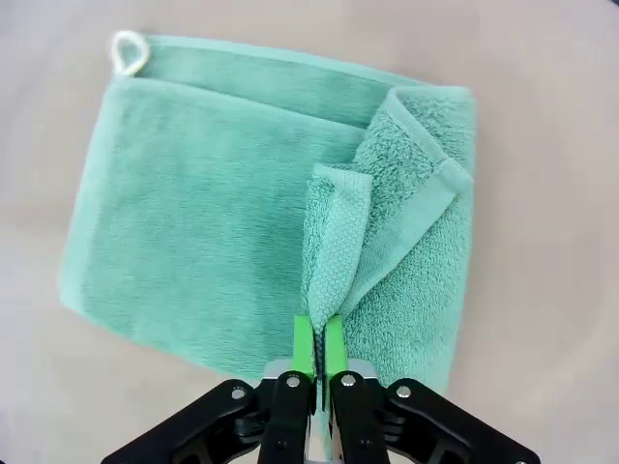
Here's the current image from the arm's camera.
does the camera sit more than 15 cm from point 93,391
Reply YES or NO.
YES
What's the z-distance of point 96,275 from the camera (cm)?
19.6
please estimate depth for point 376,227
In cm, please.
14.8
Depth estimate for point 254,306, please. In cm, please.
18.9
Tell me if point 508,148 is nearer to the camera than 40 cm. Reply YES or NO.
YES
